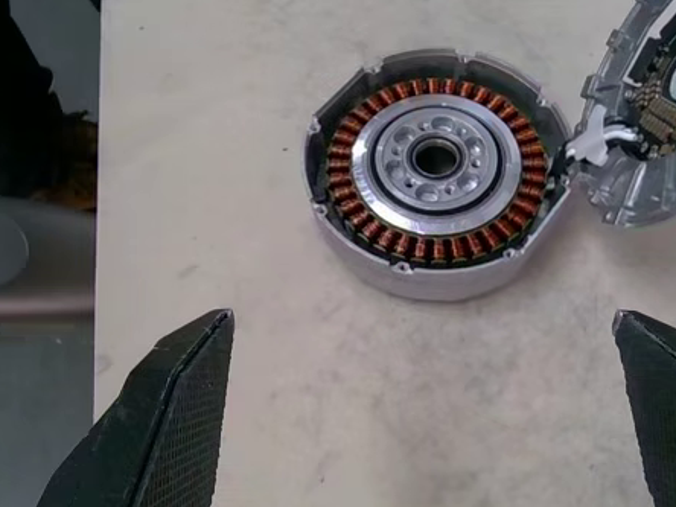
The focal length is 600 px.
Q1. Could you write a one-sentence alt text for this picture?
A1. An opened electric motor with a ring of copper coils sits on a pale tabletop beside a clear cover, with dark gripper fingers in the foreground.

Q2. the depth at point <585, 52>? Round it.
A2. Roughly 25 cm.

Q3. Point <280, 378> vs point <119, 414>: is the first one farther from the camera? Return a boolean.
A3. True

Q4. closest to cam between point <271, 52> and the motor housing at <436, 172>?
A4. The motor housing at <436, 172>.

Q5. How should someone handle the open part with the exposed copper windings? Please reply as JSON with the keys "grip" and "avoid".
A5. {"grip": "hold it by the outer metal casing", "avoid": "touching the copper windings or pulling on the attached wires"}

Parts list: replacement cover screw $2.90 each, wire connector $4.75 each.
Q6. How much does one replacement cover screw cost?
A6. One replacement cover screw costs $2.90.

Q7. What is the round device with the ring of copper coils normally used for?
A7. Producing rotary motion from electricity

